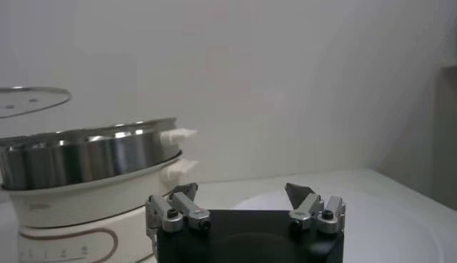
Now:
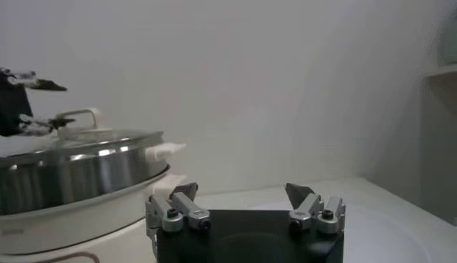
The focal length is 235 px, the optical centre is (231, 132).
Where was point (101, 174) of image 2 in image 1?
[117, 155]
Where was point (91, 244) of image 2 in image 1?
[110, 221]
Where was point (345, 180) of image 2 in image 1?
[353, 171]
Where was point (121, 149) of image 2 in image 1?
[136, 132]
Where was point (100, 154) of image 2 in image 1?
[116, 136]
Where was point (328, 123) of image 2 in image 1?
[338, 114]
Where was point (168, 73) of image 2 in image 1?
[180, 61]
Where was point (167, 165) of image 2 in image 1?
[179, 150]
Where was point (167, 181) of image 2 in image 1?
[179, 166]
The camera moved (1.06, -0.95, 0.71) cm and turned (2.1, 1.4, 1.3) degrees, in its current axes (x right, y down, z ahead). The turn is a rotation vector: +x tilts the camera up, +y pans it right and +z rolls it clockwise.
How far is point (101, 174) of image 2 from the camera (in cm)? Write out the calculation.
Match in image 1: (117, 155)
Lens distortion: small
With the camera's turn undone = (117, 155) rotated by (-2.1, -1.4, -1.3) degrees = (110, 167)
Shift in x = 110 - 101 = 9 px, too small to triangulate
Depth ~ 33.2 cm
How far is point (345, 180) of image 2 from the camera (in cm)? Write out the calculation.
Match in image 1: (353, 171)
Lens distortion: small
With the camera's turn undone = (353, 171) rotated by (-2.1, -1.4, -1.3) degrees = (348, 177)
Shift in x = 348 - 345 = 3 px, too small to triangulate
Depth ~ 70.3 cm
